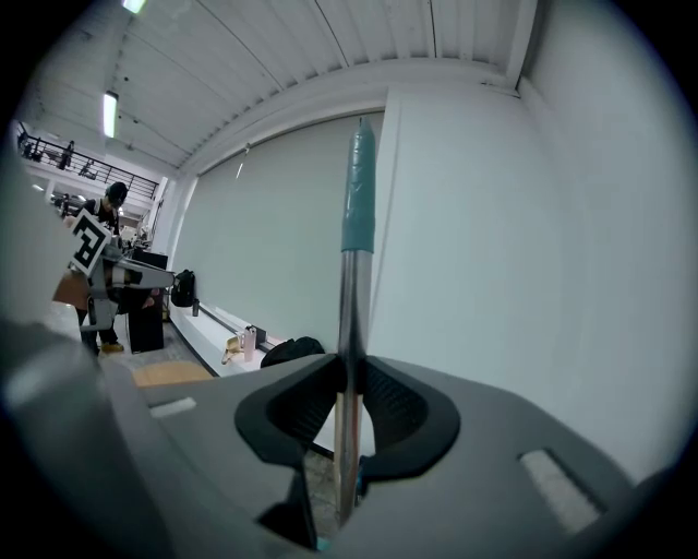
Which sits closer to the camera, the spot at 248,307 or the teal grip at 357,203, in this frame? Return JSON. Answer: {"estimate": "teal grip at 357,203"}
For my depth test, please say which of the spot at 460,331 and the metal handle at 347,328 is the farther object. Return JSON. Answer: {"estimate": "spot at 460,331"}
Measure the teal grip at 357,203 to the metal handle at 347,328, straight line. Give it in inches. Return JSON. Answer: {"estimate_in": 3.0}
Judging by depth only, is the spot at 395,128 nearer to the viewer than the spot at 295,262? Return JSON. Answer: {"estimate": true}
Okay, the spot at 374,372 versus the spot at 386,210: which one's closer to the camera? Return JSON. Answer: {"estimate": "spot at 374,372"}
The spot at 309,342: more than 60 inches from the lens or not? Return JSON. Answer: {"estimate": false}
